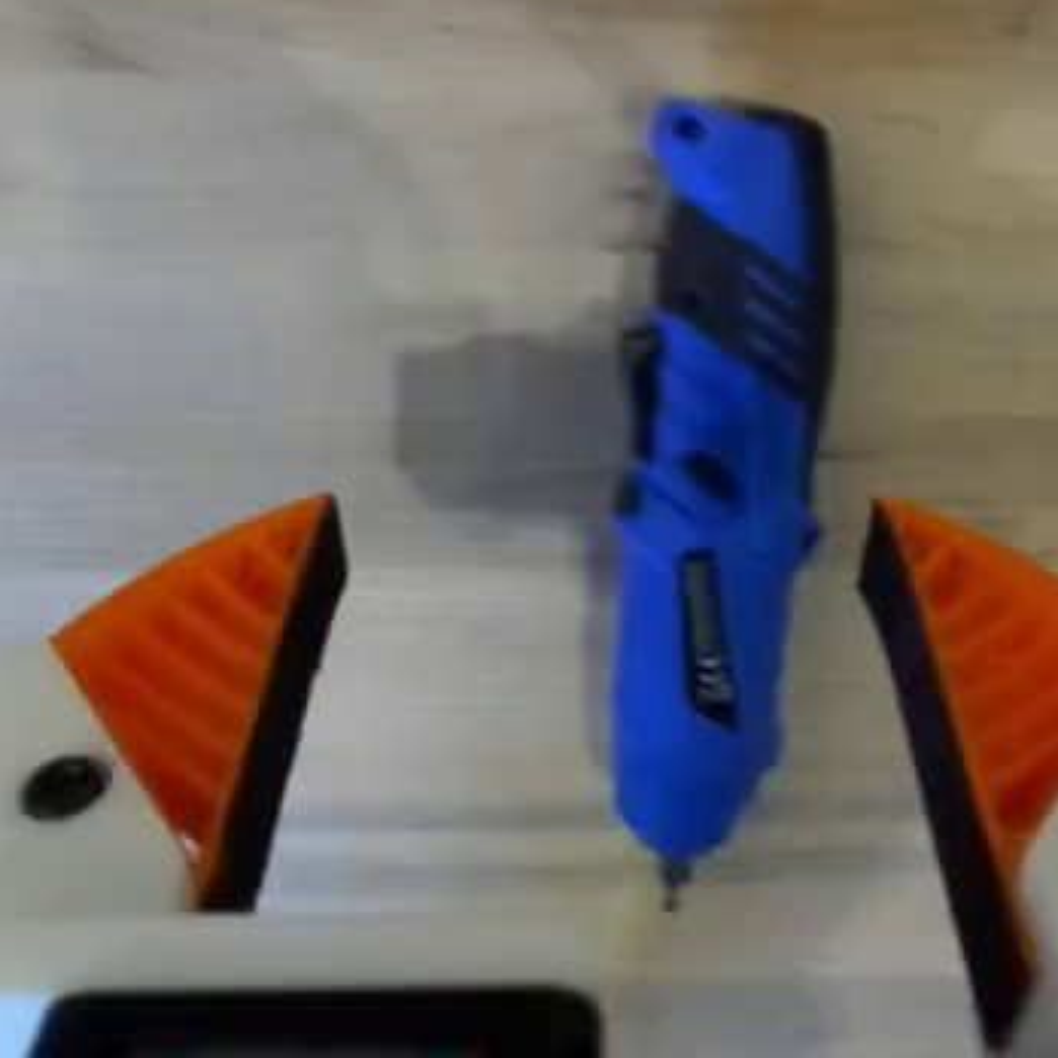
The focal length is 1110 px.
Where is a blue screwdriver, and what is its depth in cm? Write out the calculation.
Position in the image: (728, 357)
Edge pixels: (617, 499), (811, 515)
Size in pixels = sqrt((811 - 617)^2 + (515 - 499)^2) = 195 px
Physical size: about 5.0 cm
Distance from the camera = focal length * physical size / size in pixels = 1110 * 5.0 / 195 = 28.5 cm
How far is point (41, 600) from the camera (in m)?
0.328
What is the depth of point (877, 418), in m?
0.316
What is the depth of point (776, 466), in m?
0.280
